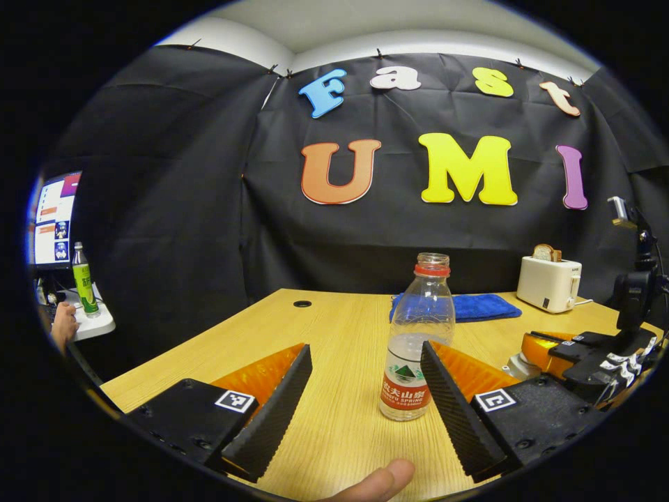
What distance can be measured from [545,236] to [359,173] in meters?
0.707

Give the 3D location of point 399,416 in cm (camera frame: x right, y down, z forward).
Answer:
(6.0, 20.1, 16.8)

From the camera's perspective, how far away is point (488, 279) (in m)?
0.598

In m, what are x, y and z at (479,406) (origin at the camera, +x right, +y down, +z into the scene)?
(0.052, 0.069, 0.051)

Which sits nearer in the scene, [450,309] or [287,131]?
[450,309]

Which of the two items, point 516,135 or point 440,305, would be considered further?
point 516,135

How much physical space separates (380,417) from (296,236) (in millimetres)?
679

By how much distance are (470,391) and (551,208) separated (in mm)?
831

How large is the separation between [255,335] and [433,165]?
739 millimetres

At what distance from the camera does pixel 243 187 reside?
81.1cm

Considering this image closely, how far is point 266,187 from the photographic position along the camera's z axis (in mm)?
802

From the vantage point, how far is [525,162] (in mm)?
511

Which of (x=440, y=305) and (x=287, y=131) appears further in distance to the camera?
(x=287, y=131)

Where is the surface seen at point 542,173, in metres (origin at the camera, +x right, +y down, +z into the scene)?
(0.721, -0.329, 0.485)

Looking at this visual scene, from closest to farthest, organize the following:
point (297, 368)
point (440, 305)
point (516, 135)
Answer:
1. point (297, 368)
2. point (440, 305)
3. point (516, 135)

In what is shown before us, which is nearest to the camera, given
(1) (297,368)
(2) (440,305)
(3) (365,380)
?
(1) (297,368)

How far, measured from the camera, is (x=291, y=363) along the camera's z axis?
0.115 meters

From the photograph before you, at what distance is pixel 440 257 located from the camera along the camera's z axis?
16.2cm

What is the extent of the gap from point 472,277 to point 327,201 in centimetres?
57.0

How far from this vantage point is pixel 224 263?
29.54 inches

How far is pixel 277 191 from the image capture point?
2.610 ft

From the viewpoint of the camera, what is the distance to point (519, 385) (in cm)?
5.3

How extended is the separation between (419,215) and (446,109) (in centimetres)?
51.9
